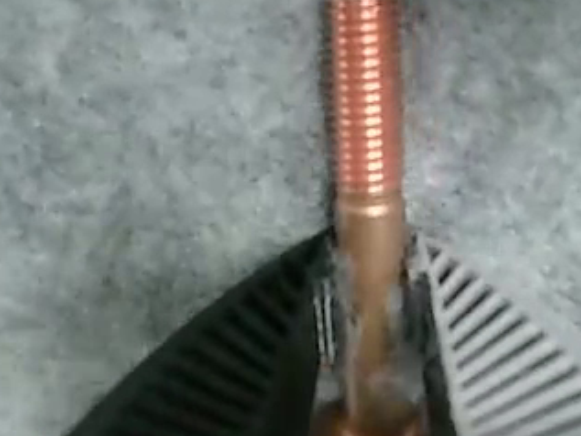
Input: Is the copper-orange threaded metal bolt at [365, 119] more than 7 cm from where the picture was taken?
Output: Yes.
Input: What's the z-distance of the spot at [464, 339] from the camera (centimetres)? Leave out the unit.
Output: 10.2
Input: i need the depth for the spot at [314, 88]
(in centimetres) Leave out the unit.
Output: 12.0
